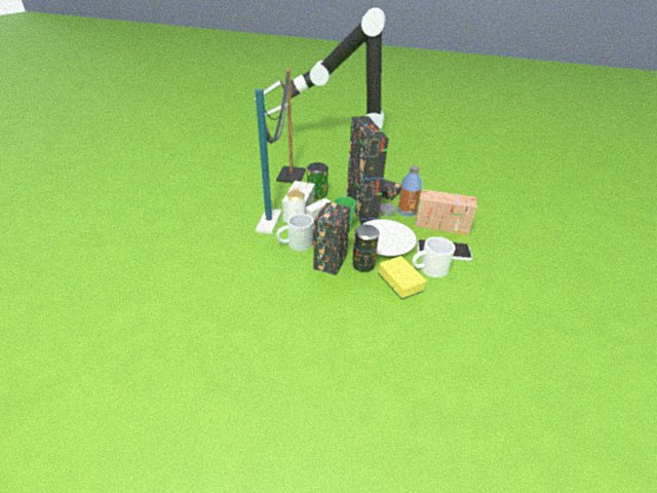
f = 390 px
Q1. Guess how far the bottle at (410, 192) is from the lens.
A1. 1242 millimeters.

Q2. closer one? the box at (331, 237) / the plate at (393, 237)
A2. The box.

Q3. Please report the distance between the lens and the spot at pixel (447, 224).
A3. 1219 millimeters.

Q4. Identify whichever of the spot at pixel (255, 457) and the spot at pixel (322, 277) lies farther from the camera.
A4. The spot at pixel (322, 277).

